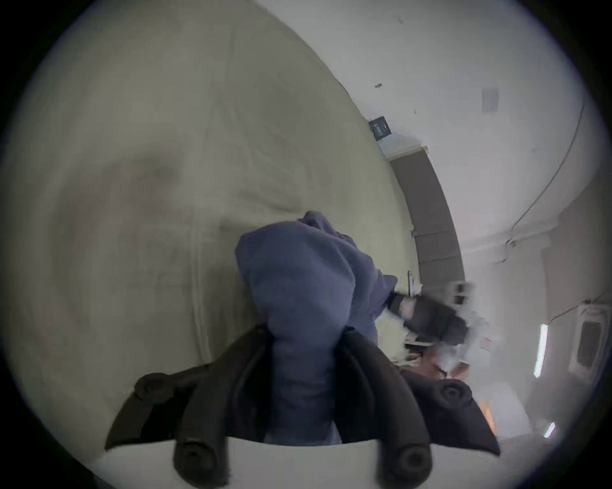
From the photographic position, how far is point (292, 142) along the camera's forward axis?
0.572 feet

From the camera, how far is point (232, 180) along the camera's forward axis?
10.8 cm

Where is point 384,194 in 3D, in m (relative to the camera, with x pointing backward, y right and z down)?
(-0.556, 0.260, -0.169)

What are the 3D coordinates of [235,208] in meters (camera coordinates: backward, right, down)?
(-0.108, -0.045, -0.023)

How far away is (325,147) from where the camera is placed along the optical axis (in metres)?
0.239

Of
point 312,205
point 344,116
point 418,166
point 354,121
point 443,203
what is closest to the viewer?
point 312,205

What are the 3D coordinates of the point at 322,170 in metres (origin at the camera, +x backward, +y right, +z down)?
(-0.218, 0.021, -0.096)

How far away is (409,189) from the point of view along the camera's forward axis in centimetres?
102.6

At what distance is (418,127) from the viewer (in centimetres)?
90.6

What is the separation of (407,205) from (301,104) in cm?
102.7

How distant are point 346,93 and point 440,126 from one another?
75.6cm

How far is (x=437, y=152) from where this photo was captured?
1.080 meters

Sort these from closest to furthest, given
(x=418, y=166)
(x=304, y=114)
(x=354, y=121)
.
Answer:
1. (x=304, y=114)
2. (x=354, y=121)
3. (x=418, y=166)

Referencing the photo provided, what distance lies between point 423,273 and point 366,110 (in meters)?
1.019

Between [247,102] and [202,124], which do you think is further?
[247,102]

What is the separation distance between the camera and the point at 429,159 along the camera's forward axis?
3.228 feet

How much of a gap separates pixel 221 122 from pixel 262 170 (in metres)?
0.051

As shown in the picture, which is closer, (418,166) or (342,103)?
(342,103)

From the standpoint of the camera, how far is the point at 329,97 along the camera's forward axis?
13.55 inches

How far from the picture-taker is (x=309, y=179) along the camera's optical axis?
18.7cm

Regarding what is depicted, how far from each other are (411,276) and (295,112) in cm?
77.4

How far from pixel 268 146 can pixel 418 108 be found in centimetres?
123.4

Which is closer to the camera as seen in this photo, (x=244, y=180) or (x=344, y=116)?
(x=244, y=180)
